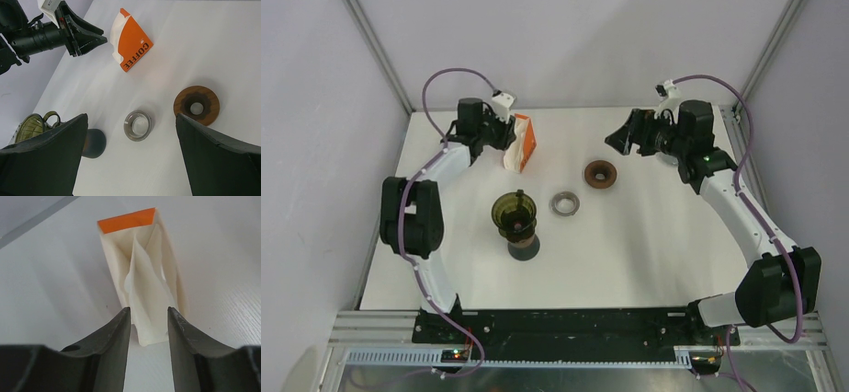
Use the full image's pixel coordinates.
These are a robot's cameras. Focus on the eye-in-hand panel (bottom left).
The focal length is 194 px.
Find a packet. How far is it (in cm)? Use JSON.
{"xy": [128, 220], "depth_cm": 15.9}
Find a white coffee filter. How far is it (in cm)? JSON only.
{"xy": [148, 280], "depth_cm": 18.3}
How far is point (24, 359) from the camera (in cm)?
3.3
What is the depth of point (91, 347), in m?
0.075
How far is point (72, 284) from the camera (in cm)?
29.1
